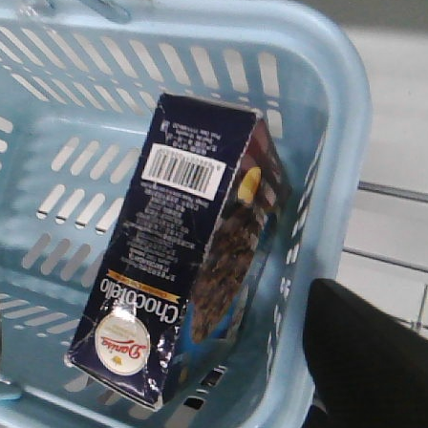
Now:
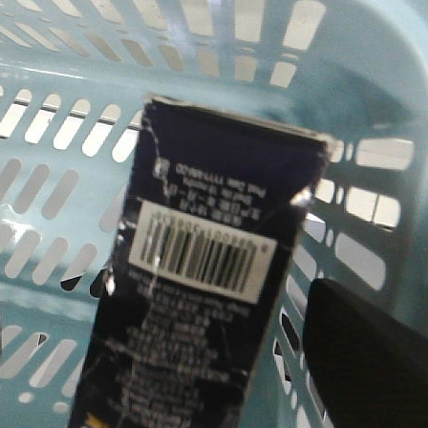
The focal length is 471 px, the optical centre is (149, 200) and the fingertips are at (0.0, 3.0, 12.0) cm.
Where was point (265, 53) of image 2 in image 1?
[256, 103]
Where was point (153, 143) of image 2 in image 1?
[162, 113]
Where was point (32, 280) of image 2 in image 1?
[80, 282]
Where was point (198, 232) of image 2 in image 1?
[181, 158]
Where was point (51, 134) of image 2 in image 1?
[108, 172]
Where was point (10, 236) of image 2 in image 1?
[68, 247]
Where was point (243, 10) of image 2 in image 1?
[231, 64]
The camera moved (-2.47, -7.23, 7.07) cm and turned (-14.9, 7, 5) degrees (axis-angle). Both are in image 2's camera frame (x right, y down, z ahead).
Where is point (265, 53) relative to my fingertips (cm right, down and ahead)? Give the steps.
In image 1: (256, 103)
Lens distortion: small
With the camera's turn undone = (256, 103) rotated by (14.9, -7, -5) degrees = (189, -39)
Disparity in y = -39 - 53 = -92 px
Pixels from centre = -39 - 200 = -239 px
Depth = (focal length * move down - pixels from centre * move ahead) / disparity = (471 * (-7.23) - (-239) * 7.07) / (-92) = (-3405.33 - (-1689.73)) / (-92) = -1715.6 / (-92) = 18.6 cm
Right of the camera = (x - centre x) * depth / focal length = (265 - 149) * 18.6 / 471 = 4.6 cm
Down from the camera = (y - centre y) * depth / focal length = (53 - 200) * 18.6 / 471 = -5.8 cm
From the fingertips = (right, down, depth) - fingertips = (4.6, -5.8, 18.6) - (0.0, 3.0, 12.0) = (4.6, -8.8, 6.6) cm
Between the fingers? no
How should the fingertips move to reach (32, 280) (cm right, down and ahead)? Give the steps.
In image 1: (80, 282)
Lens distortion: small
With the camera's turn undone = (80, 282) rotated by (14.9, -7, -5) degrees = (23, 167)
Disparity in y = 167 - 280 = -113 px
Pixels from centre = 167 - 200 = -33 px
Depth = (focal length * move down - pixels from centre * move ahead) / disparity = (471 * (-7.23) - (-33) * 7.07) / (-113) = (-3405.33 - (-233.31)) / (-113) = -3172.02 / (-113) = 28.1 cm
Right of the camera = (x - centre x) * depth / focal length = (32 - 149) * 28.1 / 471 = -7.0 cm
Down from the camera = (y - centre y) * depth / focal length = (280 - 200) * 28.1 / 471 = 4.8 cm
From the fingertips = (right, down, depth) - fingertips = (-7.0, 4.8, 28.1) - (0.0, 3.0, 12.0) = (-7.0, 1.8, 16.1) cm
Between the fingers? no
